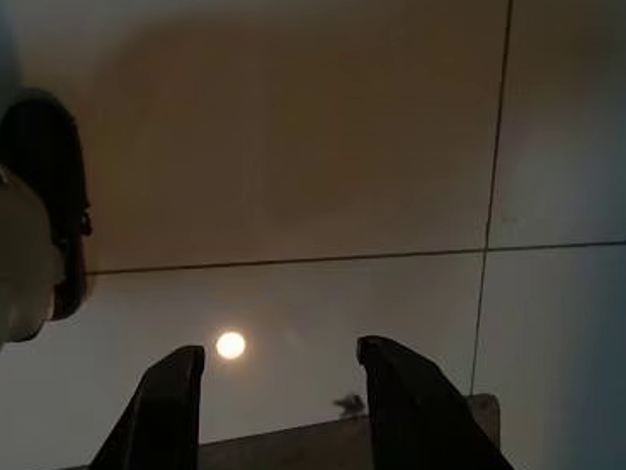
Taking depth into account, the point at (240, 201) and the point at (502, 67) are 25cm apart.
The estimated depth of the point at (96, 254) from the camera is 57cm.
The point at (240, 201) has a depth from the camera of 59cm.
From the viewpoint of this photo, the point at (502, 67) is 61cm away.
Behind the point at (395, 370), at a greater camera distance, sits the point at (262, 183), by 49cm.
